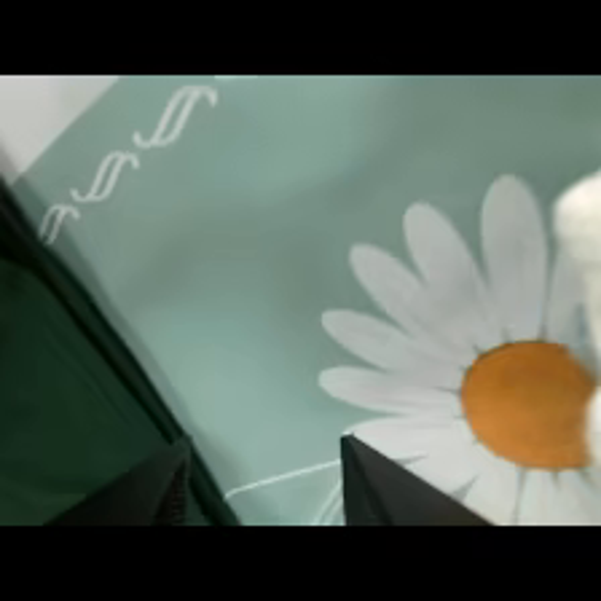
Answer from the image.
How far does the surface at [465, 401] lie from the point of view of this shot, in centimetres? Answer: 18.6
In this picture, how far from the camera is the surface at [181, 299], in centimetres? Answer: 22.1
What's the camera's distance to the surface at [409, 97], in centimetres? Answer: 15.8
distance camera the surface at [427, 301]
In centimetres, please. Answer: 17.9
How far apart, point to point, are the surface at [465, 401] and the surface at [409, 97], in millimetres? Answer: 89
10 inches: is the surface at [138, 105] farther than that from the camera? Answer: Nope.
